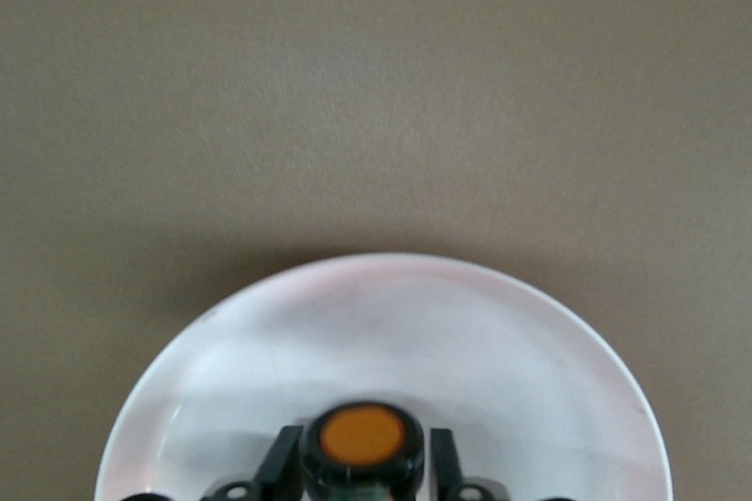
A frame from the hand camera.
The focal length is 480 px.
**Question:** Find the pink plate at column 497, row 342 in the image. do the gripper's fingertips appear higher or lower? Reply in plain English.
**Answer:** The gripper's fingertips are lower in the image.

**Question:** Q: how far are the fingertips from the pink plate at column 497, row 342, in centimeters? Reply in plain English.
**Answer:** The Euclidean distance from the gripper fingertips to the pink plate at column 497, row 342 is 5.9 cm.

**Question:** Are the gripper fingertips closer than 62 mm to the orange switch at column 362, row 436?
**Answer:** Yep.

